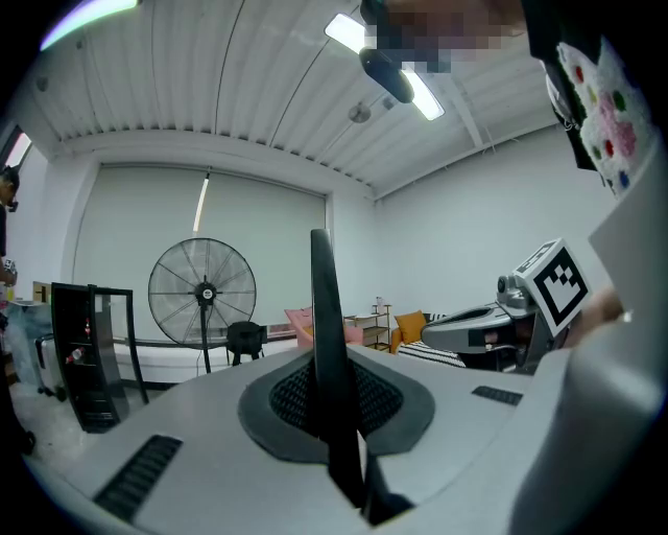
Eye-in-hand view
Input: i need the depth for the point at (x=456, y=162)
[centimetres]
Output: 167.9 centimetres
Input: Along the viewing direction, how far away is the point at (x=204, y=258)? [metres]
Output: 0.937 metres
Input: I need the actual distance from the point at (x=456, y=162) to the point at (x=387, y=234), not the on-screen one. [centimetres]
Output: 159.8 centimetres
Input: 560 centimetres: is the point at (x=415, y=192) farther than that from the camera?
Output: no
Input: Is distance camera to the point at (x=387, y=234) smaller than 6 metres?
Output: yes
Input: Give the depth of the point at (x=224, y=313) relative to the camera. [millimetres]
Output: 1032 millimetres
